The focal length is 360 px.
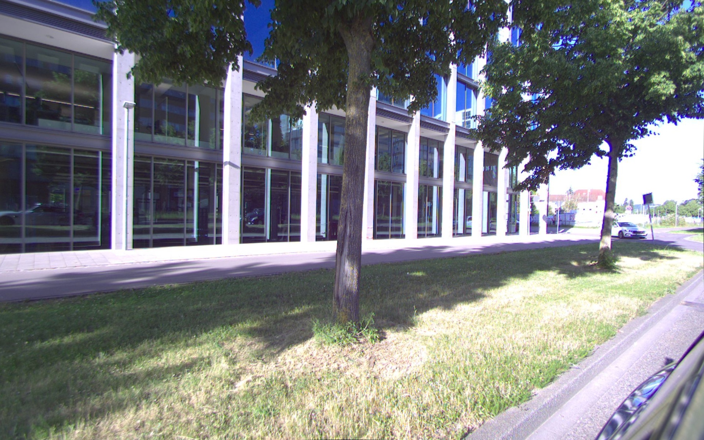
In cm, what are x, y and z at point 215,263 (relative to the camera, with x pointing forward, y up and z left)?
(979, -122, 355)

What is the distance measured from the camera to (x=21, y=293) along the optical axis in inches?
243

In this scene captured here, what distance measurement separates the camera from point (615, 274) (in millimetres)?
9267

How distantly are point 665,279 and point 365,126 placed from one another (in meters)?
8.39

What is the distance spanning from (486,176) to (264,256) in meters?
24.2

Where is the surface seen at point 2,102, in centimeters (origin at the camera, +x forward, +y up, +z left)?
(1149, 344, 1087)

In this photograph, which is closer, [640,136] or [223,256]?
[223,256]

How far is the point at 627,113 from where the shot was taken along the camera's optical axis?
10.3 metres

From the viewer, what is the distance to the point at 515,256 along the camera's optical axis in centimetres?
1267

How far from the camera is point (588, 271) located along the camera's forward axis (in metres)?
9.66

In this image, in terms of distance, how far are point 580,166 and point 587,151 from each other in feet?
2.33

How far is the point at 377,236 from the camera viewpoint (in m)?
22.5

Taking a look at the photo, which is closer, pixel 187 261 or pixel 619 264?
pixel 187 261

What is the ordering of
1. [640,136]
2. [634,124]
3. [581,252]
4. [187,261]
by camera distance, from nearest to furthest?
[187,261], [634,124], [640,136], [581,252]

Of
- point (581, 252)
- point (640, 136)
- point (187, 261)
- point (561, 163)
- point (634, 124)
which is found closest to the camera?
point (187, 261)

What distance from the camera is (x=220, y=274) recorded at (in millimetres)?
8442

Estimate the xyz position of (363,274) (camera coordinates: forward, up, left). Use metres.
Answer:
(8.56, -1.32, -0.39)

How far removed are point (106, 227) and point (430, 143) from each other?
21.8m

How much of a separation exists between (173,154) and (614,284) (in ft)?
48.7

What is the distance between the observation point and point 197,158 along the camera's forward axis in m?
15.3

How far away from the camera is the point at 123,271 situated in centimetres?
829

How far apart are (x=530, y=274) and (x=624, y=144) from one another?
25.6ft
